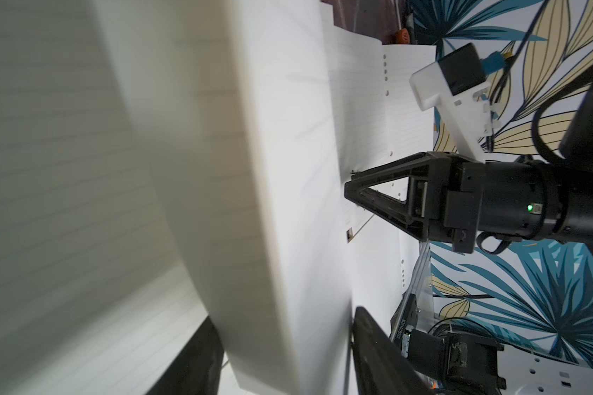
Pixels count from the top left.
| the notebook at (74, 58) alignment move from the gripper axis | left 8 cm, up 9 cm |
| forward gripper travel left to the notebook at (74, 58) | 4 cm |
